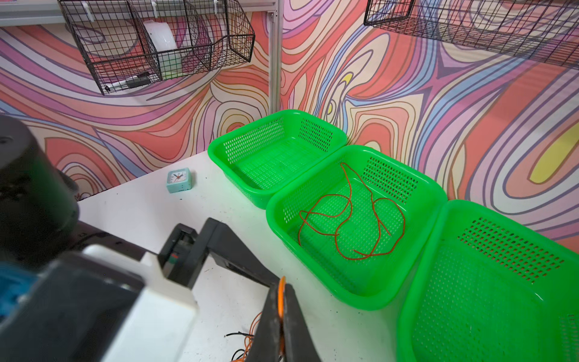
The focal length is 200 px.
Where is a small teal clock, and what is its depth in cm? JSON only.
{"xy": [179, 182], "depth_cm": 55.9}
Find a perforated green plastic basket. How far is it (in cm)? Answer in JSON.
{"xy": [264, 154], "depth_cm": 69.5}
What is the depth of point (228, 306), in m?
0.377
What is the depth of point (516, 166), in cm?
38.7
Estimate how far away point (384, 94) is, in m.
0.526
